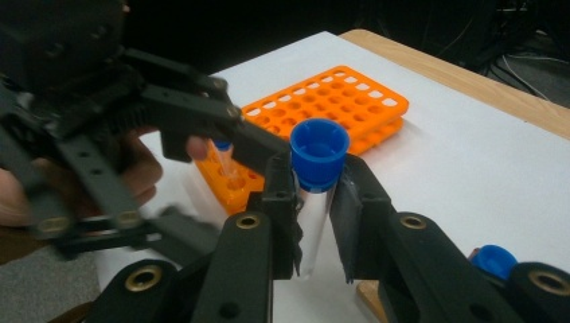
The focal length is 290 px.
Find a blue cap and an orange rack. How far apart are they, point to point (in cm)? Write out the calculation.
Blue cap: at (319, 137), depth ~ 7.3 cm
Orange rack: at (339, 96), depth ~ 35.9 cm
Gap in the image plane ~ 9.4 cm
Depth gap = 35.9 - 7.3 = 28.6 cm
Distance = sqrt(gap in the image plane**2 + depth gap**2) = sqrt(9.4**2 + 28.6**2) = 30.1 cm
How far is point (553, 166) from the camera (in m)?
0.31
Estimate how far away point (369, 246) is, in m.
0.07
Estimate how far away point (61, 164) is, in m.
0.13
